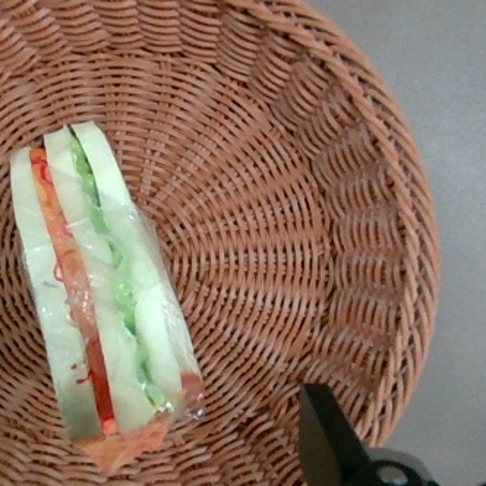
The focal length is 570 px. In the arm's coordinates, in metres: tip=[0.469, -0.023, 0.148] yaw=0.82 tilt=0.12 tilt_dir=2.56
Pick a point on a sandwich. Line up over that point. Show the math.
Sandwich: pixel (98, 292)
Spot straight below the gripper: (147, 353)
Offset right in the picture ≈ -0.019 m
Offset up in the picture ≈ 0.019 m
Picture right, in the arm's axes = (cos(yaw), sin(yaw)) = (cos(0.82), sin(0.82)) = (0.682, 0.731)
Picture up, in the arm's axes = (-sin(yaw), cos(yaw)) = (-0.731, 0.682)
Move = offset right · picture right + offset up · picture up = -0.019 · (0.682, 0.731) + 0.019 · (-0.731, 0.682) = (-0.027, -0.001) m
New position = tip + move = (0.469, -0.023) + (-0.027, -0.001) = (0.442, -0.024) m
Distance to move = √((-0.027)² + (-0.001)²) = 0.027 m
Already lined up (within 0.02 m)? 0.027 ≥ 0.02, so no
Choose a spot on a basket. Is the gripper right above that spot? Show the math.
Basket: pixel (322, 147)
Spot straight below the gripper: (147, 353)
Offset right in the picture ≈ 0.082 m
Offset up in the picture ≈ 0.079 m
Picture right, in the arm's axes = (cos(yaw), sin(yaw)) = (cos(0.82), sin(0.82)) = (0.682, 0.731)
Picture up, in the arm's axes = (-sin(yaw), cos(yaw)) = (-0.731, 0.682)
Move = offset right · picture right + offset up · picture up = 0.082 · (0.682, 0.731) + 0.079 · (-0.731, 0.682) = (-0.002, 0.114) m
New position = tip + move = (0.469, -0.023) + (-0.002, 0.114) = (0.467, 0.091) m
Distance to move = √((-0.002)² + 0.114²) = 0.114 m
Lined up (within 0.02 m)? 0.114 ≥ 0.02, so no
